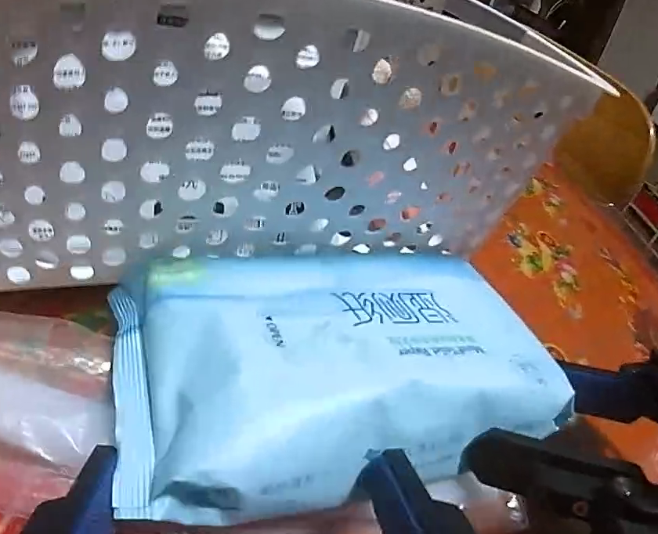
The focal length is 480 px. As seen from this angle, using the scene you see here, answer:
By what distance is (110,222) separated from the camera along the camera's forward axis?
0.136m

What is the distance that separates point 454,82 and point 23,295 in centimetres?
16.9

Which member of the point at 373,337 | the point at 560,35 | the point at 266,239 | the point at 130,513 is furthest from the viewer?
the point at 560,35

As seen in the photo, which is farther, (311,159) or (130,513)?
(311,159)

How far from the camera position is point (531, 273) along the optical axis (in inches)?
11.02

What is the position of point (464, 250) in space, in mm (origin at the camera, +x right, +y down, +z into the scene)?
(62, -8, 213)

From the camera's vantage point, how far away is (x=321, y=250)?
0.179m

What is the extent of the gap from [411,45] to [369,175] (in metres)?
0.048

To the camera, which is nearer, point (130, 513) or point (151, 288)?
point (130, 513)

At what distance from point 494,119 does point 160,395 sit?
0.137 meters

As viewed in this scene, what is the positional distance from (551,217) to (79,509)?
0.372m

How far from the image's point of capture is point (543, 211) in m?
0.356

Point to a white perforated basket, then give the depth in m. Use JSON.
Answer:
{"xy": [144, 148], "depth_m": 0.119}

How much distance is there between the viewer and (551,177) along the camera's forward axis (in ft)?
1.406

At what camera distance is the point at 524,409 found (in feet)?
0.463

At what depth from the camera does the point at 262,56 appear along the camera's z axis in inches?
4.36

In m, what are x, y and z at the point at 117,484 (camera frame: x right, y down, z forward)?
(-0.050, 0.052, 0.099)

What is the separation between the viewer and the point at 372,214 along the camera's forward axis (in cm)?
17.2
